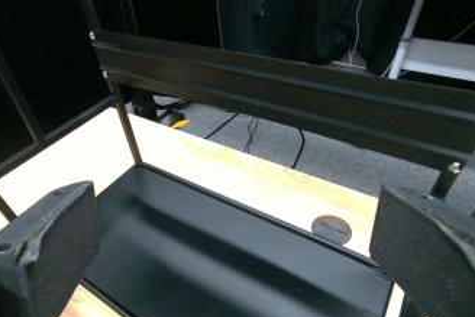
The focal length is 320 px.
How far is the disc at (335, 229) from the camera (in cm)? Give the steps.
True size ~ 4.3 cm
Edge pixels: (315, 220), (350, 236)
Size in the image = sqrt((350 - 315)**2 + (236 - 220)**2) = 38 px
Distance = focal length * true size / size in the image = 320 * 4.3 / 38 = 36.2 cm
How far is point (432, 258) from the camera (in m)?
0.07
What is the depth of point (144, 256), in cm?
35.8
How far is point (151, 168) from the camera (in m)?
0.47
